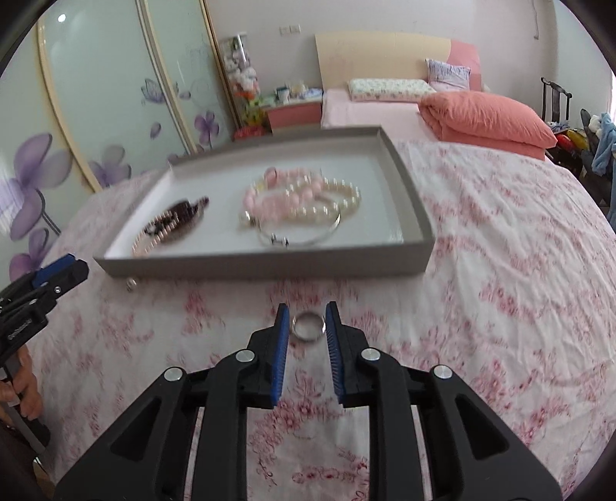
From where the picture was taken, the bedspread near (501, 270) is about 14 centimetres away.
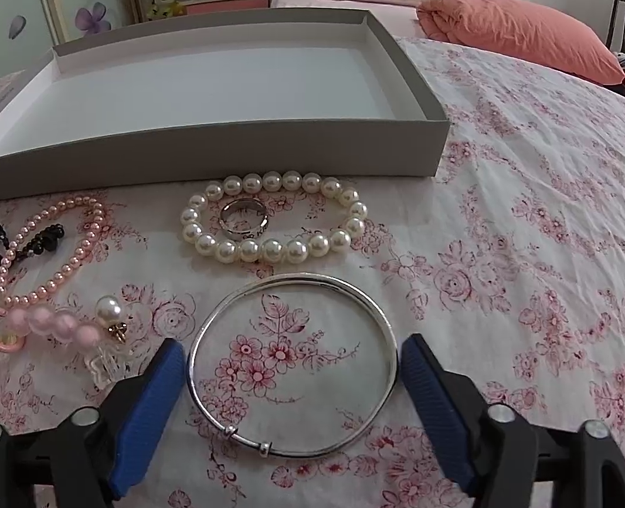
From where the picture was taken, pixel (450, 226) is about 16 centimetres away.
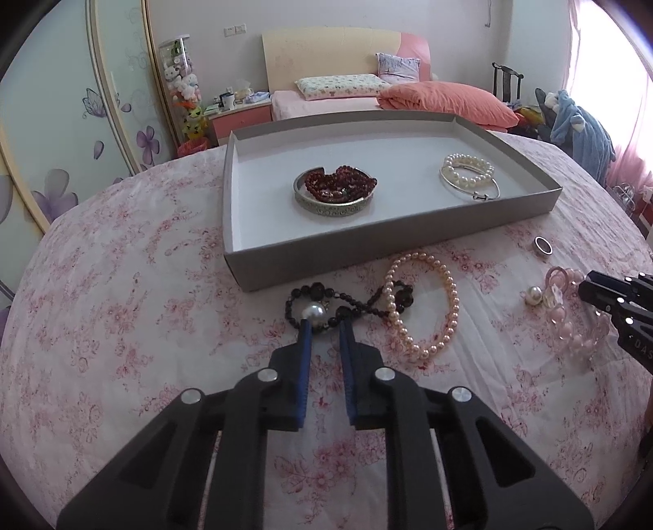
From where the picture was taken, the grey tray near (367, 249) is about 15 centimetres away.
